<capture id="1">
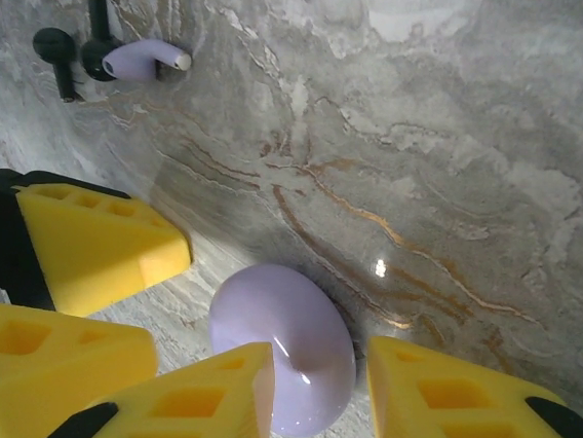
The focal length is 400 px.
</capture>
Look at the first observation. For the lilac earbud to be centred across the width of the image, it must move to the right.
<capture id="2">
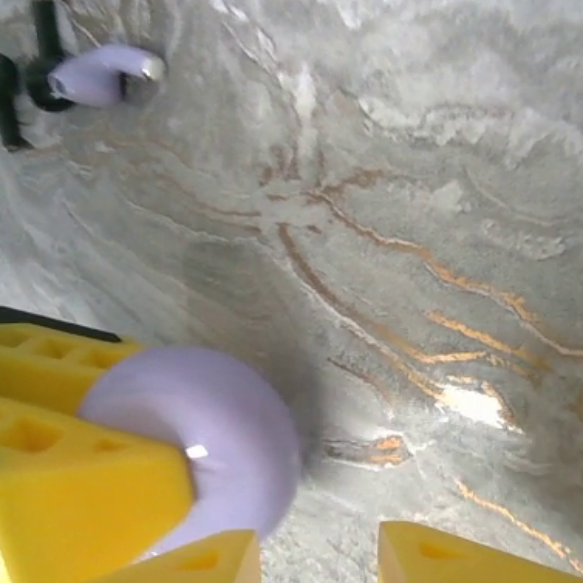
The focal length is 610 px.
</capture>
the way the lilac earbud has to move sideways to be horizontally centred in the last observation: right.
